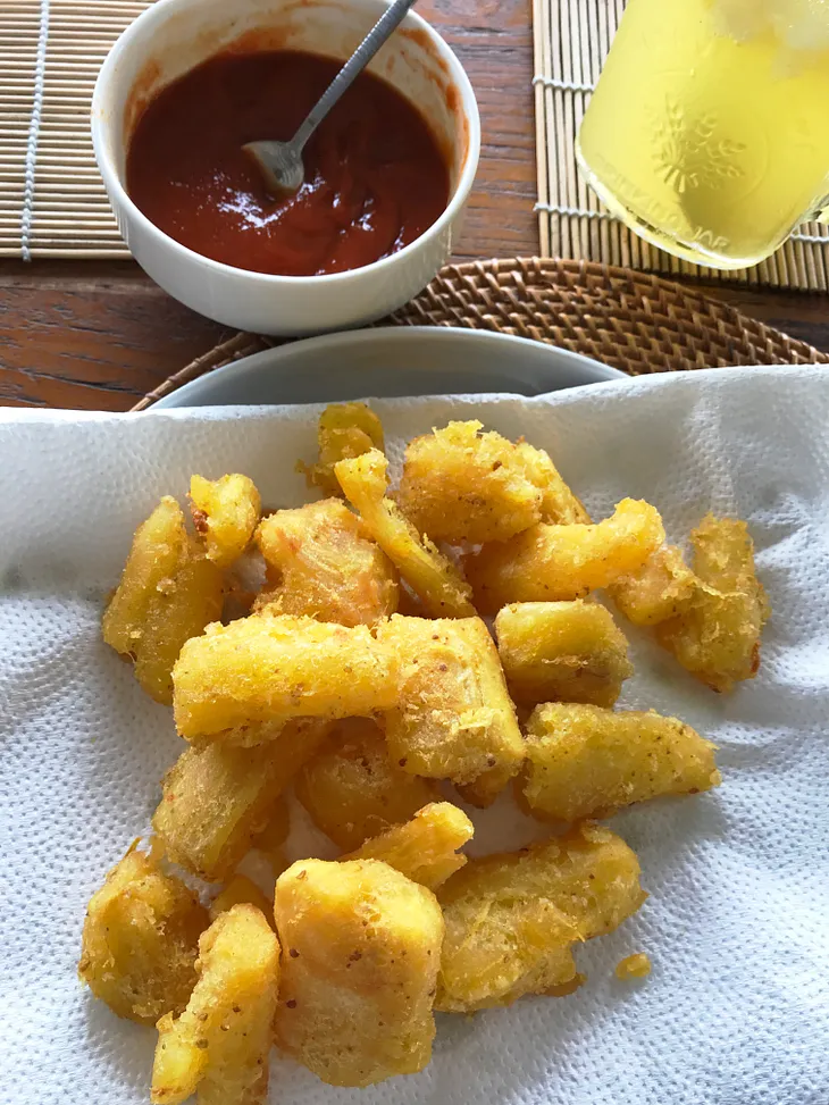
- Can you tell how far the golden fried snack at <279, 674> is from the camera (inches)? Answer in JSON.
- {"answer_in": 18.7}
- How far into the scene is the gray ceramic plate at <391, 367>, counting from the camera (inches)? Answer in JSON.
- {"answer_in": 22.4}
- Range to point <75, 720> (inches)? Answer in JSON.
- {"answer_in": 20.6}
